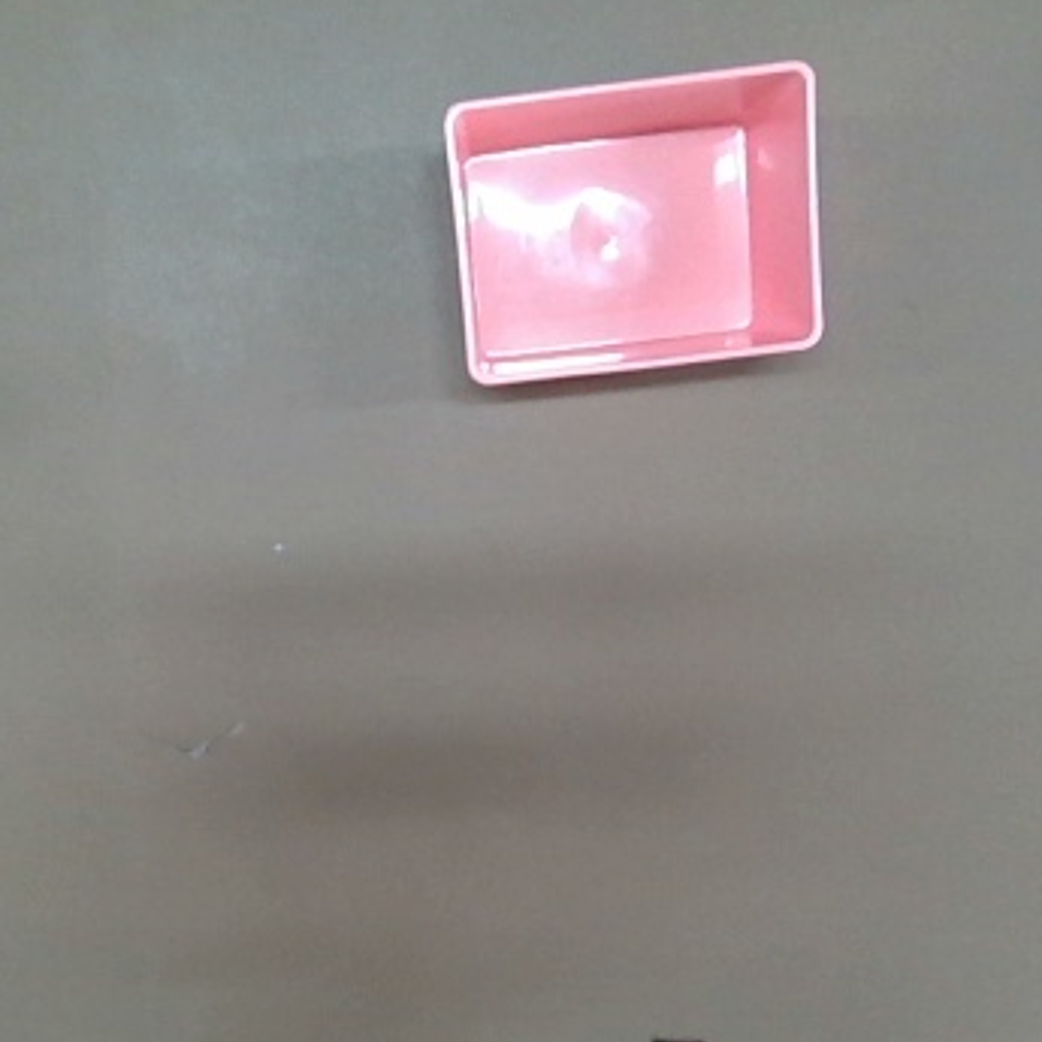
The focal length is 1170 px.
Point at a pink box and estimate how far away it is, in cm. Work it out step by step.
Position in the image: (632, 215)
Opposite edges: (461, 244), (815, 204)
Span in pixels = √((815 - 461)² + (244 - 204)²) = 356 px
True span ≈ 15.3 cm
Depth = focal length · true span / span in pixels = 1170 · 15.3 / 356 = 50.3 cm
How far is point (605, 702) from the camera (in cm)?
58.5
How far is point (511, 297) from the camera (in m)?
0.538
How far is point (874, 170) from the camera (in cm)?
52.4
